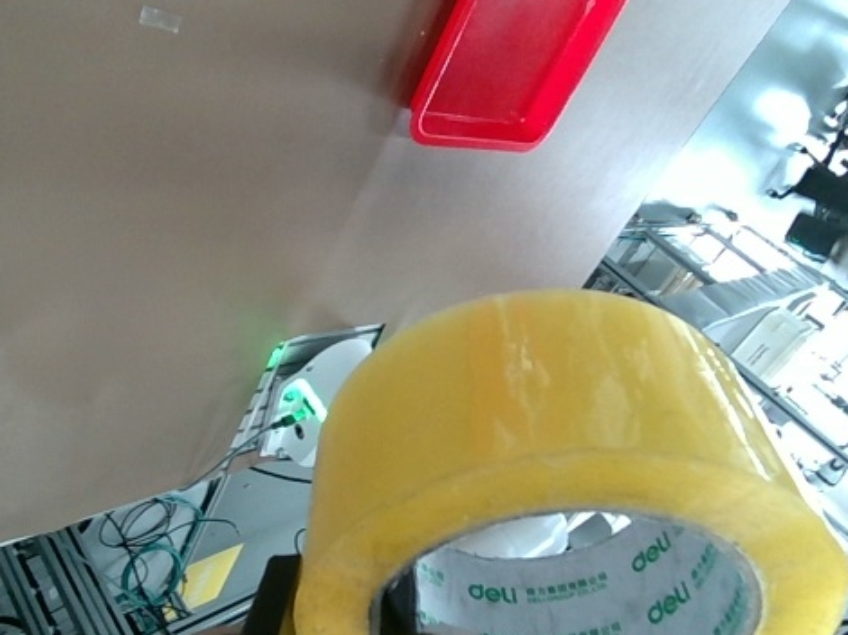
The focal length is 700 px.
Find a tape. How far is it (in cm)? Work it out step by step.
Pixel: (518, 404)
Edges: (313, 502), (818, 516)
Size in the image = sqrt((818 - 313)^2 + (516 - 502)^2) = 505 px
Physical size: about 8.8 cm
Distance from the camera = focal length * physical size / size in the image = 700 * 8.8 / 505 = 12.2 cm
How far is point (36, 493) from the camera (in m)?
0.801
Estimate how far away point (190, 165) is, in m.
0.620
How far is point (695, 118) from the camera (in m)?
1.296
